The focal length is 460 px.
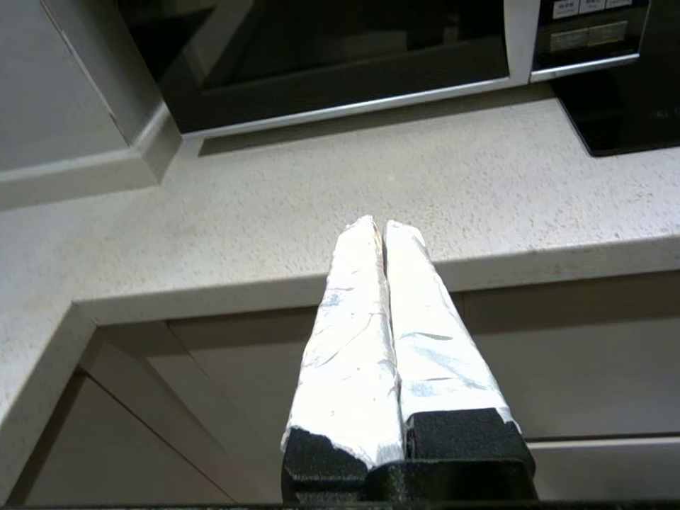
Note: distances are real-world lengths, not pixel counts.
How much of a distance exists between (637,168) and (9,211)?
71.0 centimetres

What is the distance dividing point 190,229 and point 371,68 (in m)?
0.25

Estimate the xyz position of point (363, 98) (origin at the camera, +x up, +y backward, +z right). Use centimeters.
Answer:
(16.8, -49.9, 2.5)

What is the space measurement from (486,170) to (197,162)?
13.31 inches

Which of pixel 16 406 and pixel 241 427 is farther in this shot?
pixel 241 427

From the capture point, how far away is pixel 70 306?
436 millimetres

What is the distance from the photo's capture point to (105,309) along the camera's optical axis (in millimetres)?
444

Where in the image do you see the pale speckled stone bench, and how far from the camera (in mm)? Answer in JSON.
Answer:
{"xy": [306, 206], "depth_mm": 450}

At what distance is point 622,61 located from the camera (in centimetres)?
44.5

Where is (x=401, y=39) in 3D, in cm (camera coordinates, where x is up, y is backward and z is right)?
(21.1, -45.5, 6.0)

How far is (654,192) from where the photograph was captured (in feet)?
1.19

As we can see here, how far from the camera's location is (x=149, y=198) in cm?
53.2

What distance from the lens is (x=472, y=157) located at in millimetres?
444

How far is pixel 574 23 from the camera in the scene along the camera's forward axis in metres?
0.43

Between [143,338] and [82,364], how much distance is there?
0.06 metres

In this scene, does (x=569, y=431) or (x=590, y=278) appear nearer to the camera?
(x=590, y=278)

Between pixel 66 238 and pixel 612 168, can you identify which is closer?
pixel 612 168

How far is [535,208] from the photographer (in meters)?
0.38
